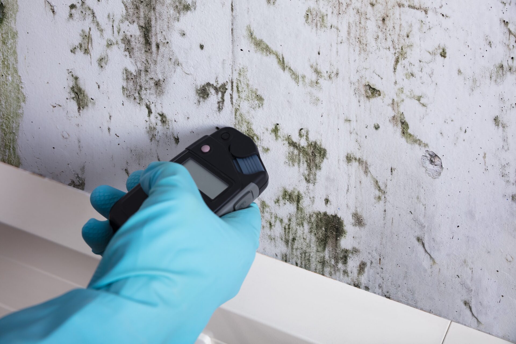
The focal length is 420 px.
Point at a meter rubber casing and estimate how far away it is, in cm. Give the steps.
Pixel: (217, 164)
Endpoints: (110, 210), (259, 158)
Size in pixels = √((259 - 110)² + (210 - 158)²) = 158 px
Real size ≈ 10.0 cm
Distance from the camera = focal length · real size / size in pixels = 420 · 10.0 / 158 = 26.6 cm
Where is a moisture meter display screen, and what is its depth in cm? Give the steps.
Pixel: (205, 179)
Endpoints: (185, 161), (219, 193)
Size in pixels = √((219 - 185)² + (193 - 161)²) = 47 px
Real size ≈ 3.0 cm
Distance from the camera = focal length · real size / size in pixels = 420 · 3.0 / 47 = 26.8 cm
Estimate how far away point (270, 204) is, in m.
0.300
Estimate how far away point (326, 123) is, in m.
0.279
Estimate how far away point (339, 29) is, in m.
0.269
